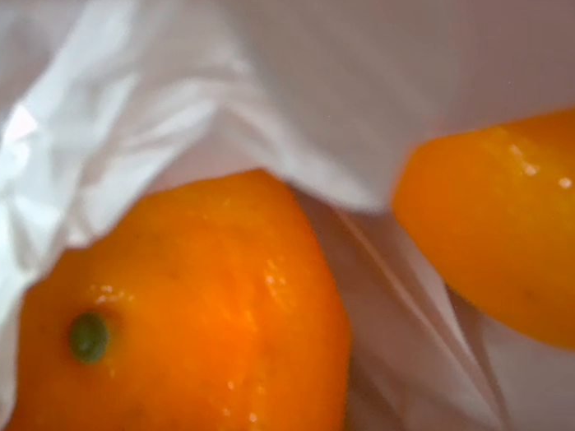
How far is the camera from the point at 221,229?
0.08 m

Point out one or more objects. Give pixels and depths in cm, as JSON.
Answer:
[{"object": "orange", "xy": [164, 381], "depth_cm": 7.7}]

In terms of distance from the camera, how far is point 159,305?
78 millimetres

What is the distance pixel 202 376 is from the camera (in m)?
0.08

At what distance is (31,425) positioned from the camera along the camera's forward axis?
75mm

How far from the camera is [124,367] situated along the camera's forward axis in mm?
77

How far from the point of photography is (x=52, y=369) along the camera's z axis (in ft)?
0.25
